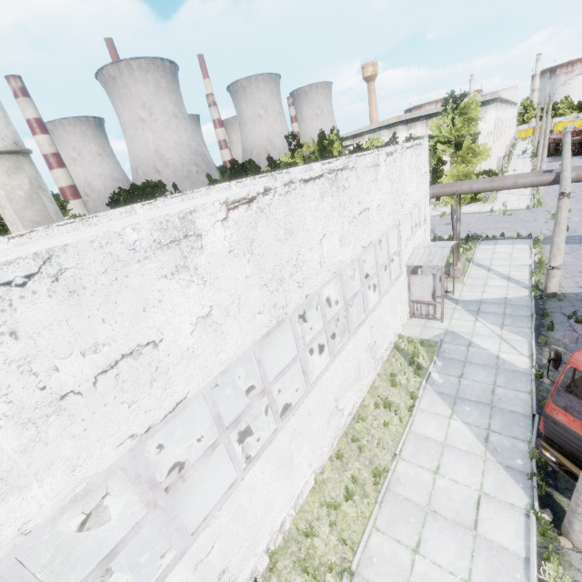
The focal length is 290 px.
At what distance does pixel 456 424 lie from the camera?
29.5ft

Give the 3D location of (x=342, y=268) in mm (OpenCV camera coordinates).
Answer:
(1533, -665, 8680)

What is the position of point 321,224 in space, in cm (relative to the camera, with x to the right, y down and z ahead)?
(79, -172, 750)

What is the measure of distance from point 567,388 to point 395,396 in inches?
196

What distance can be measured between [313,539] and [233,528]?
2.47m

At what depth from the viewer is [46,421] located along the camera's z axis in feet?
10.8

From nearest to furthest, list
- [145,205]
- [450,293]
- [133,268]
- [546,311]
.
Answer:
[133,268] → [546,311] → [450,293] → [145,205]

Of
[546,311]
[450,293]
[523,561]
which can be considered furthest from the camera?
[450,293]

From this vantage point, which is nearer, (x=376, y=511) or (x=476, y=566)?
(x=476, y=566)

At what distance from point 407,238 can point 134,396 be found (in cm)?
1285

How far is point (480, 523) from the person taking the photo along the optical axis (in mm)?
6609

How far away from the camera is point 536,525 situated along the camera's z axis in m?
6.43

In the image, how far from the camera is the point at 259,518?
6.45 meters

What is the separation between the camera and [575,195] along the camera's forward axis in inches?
1085

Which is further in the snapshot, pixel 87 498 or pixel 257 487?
pixel 87 498

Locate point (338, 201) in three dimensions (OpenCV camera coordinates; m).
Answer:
(1.33, -2.50, 8.12)

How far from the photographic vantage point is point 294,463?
24.2 ft

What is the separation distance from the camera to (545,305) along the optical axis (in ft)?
44.0

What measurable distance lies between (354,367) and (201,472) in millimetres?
5924

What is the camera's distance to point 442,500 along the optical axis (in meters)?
7.21

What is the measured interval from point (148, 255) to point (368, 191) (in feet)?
25.4

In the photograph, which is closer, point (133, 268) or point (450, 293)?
point (133, 268)

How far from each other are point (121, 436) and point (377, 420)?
8.10 m
